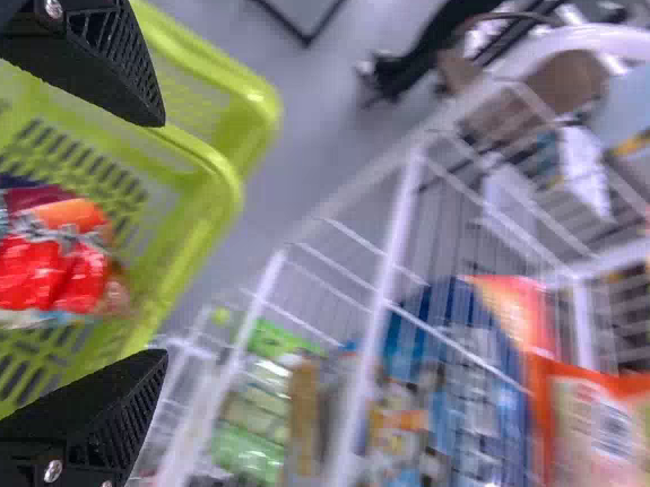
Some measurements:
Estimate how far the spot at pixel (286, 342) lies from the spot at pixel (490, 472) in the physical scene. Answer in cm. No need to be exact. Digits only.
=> 49
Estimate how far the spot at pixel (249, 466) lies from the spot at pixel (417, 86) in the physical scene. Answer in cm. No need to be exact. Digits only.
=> 207
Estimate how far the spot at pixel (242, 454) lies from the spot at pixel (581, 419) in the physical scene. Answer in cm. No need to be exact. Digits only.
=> 56
